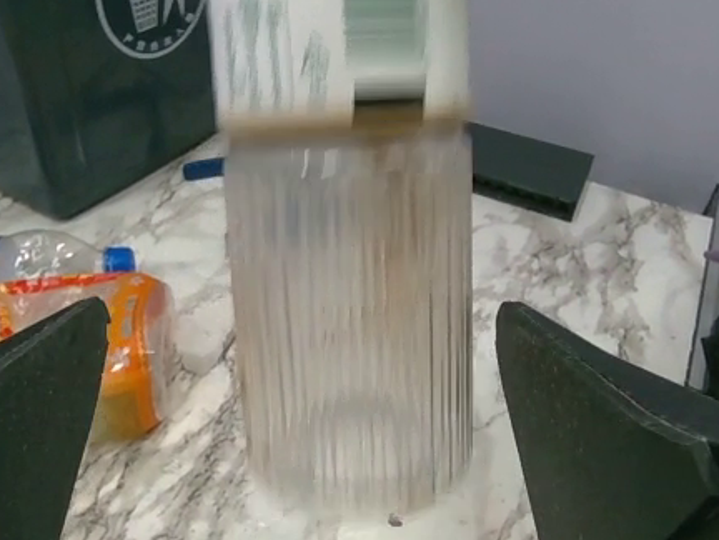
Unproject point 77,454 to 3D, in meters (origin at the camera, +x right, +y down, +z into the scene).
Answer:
(-0.058, 0.038, 0.132)

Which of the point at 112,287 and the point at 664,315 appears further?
the point at 664,315

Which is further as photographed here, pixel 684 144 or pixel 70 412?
pixel 684 144

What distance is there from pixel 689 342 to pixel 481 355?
0.565ft

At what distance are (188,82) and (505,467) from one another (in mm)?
453

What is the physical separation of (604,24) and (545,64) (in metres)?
0.07

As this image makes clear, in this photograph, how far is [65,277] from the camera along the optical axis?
1.483 ft

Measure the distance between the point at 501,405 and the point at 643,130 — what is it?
1.263 ft

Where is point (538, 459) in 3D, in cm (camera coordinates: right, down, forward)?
(3.3, 3.5, 12.3)

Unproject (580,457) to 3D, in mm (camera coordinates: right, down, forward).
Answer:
(34, 29, 103)

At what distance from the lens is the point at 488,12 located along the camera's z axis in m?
0.69

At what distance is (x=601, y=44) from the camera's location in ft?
2.16

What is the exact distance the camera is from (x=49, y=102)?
1.642ft

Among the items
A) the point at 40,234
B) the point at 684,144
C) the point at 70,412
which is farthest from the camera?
the point at 684,144

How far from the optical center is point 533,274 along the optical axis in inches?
22.78

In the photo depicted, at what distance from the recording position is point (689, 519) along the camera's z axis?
7.2cm

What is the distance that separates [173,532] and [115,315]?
0.14 metres

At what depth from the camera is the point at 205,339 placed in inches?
19.37

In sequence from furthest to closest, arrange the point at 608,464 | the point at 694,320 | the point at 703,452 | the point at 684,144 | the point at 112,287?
the point at 684,144 > the point at 694,320 > the point at 112,287 > the point at 608,464 > the point at 703,452

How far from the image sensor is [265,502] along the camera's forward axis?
39.8 cm

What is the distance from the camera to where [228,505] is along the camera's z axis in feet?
1.29

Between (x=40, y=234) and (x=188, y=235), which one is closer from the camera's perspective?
(x=40, y=234)

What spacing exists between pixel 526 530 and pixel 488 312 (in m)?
0.18
